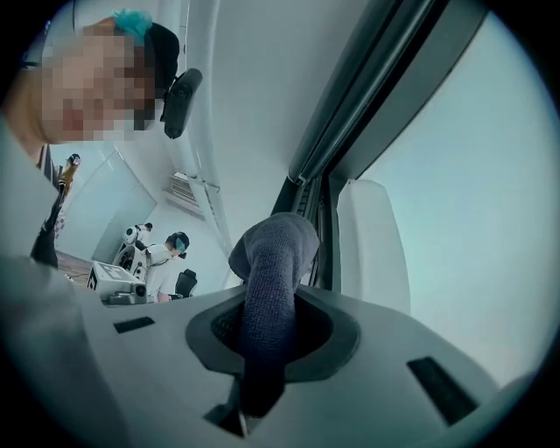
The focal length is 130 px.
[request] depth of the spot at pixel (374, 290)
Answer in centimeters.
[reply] 13.5
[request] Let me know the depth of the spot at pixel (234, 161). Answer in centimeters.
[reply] 40.5
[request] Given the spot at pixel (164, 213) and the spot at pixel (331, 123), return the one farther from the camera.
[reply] spot at pixel (164, 213)
